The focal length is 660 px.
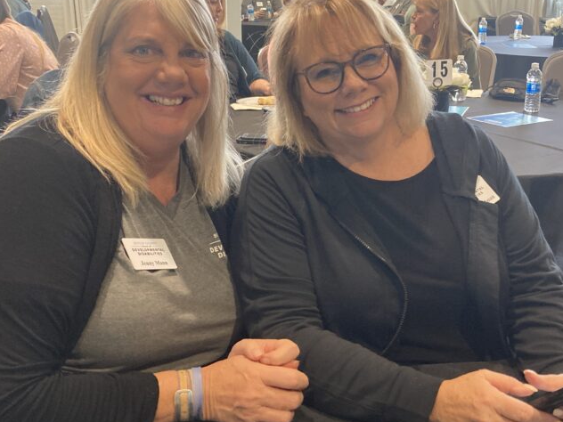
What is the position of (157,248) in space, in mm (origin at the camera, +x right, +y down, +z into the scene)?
(-217, 66, 1165)

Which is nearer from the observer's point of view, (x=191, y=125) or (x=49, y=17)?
(x=191, y=125)

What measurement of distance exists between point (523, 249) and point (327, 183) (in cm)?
41

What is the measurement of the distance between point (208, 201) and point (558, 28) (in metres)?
5.24

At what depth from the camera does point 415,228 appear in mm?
1288

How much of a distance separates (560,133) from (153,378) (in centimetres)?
226

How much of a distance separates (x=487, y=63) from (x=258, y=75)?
68.0 inches

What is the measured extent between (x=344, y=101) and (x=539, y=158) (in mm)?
1318

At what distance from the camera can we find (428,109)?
4.66 feet

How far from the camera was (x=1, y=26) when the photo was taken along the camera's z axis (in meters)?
3.80

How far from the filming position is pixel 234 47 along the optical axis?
402cm

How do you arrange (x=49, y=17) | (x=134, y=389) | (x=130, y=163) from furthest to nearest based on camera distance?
1. (x=49, y=17)
2. (x=130, y=163)
3. (x=134, y=389)

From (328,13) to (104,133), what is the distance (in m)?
0.50

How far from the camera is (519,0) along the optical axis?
915 cm

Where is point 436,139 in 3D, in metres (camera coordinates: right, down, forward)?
(0.33, -0.15, 1.38)

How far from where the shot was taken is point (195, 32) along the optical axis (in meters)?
1.24

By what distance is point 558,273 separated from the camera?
131cm

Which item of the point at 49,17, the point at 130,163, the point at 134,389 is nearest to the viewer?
the point at 134,389

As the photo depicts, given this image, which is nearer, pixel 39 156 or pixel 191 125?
pixel 39 156

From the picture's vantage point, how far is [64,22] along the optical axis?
394 inches

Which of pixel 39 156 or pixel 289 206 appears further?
pixel 289 206

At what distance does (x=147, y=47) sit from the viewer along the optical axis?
121 cm

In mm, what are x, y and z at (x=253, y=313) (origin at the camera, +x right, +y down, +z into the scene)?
(-50, 184, 1183)
